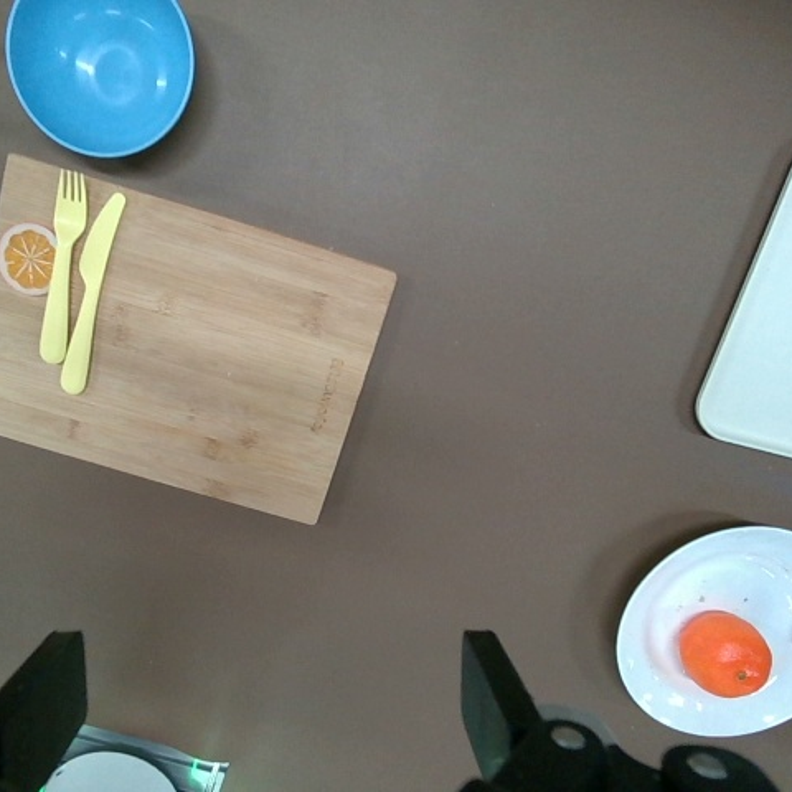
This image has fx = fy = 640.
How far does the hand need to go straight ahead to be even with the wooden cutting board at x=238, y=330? 39.0 centimeters.
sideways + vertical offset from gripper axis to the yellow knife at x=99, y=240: 16.7 centimeters to the left and 16.4 centimeters up.
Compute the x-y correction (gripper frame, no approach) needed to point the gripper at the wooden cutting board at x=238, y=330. 5.6 centimeters to the left and 9.0 centimeters up.
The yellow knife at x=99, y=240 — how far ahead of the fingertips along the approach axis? 37.5 centimeters.
